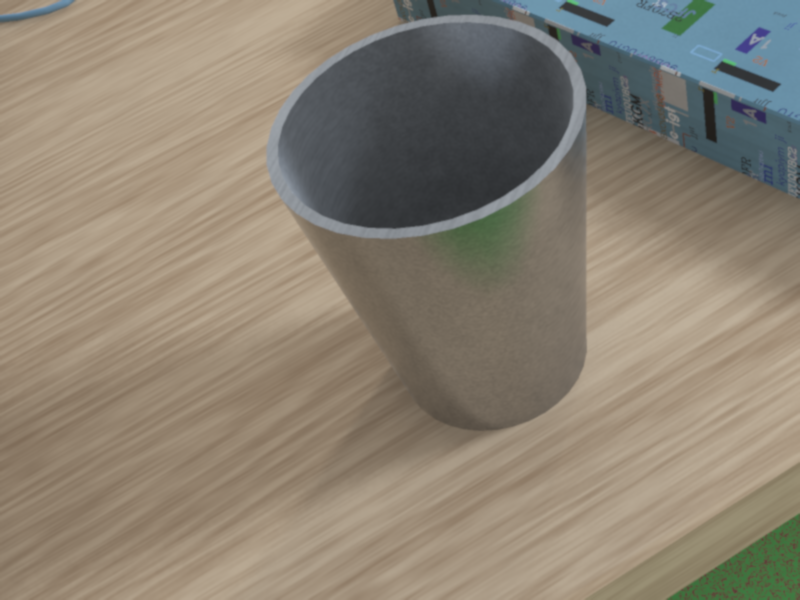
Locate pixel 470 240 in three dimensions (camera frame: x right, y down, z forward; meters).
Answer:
(0.016, -0.013, 0.274)

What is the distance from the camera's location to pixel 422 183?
352 mm

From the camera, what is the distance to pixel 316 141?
322 mm

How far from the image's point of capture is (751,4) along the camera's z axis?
39.0 cm

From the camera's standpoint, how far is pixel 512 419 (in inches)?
13.49

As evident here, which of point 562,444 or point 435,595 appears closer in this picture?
point 435,595

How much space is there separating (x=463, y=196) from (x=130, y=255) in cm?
13.9

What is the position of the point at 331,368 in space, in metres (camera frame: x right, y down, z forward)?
(-0.021, 0.021, 0.377)

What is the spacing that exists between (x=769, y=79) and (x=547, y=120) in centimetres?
8.7

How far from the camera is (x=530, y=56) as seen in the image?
0.312 meters

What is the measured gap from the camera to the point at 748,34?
38.1 centimetres

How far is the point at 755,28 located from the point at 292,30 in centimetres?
19.6

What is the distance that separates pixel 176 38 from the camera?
0.517m

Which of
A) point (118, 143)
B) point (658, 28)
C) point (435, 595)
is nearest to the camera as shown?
point (435, 595)

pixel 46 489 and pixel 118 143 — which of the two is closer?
pixel 46 489

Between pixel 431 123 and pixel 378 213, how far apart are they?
30mm

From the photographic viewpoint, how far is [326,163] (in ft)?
1.071

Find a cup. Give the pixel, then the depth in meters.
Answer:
(436, 158), 0.348 meters
